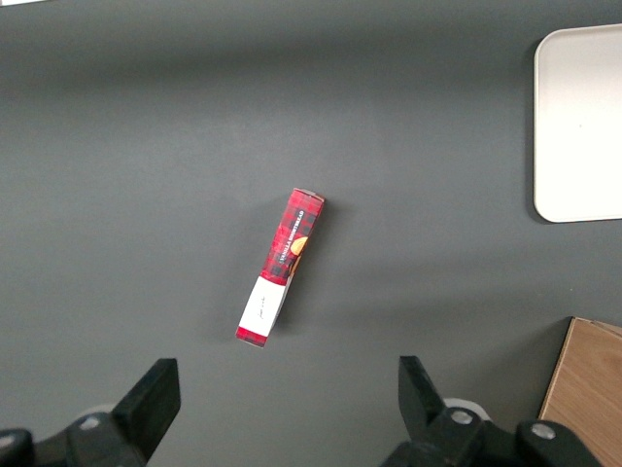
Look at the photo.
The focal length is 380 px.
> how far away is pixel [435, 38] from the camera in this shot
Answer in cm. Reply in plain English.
The depth of pixel [435, 38] is 51.1 centimeters.
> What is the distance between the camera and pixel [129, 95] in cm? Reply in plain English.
Pixel [129, 95] has a depth from the camera of 53.6 centimeters.
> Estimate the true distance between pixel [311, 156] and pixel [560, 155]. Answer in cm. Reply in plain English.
A string stretched from pixel [311, 156] to pixel [560, 155] would measure 35.0 centimeters.
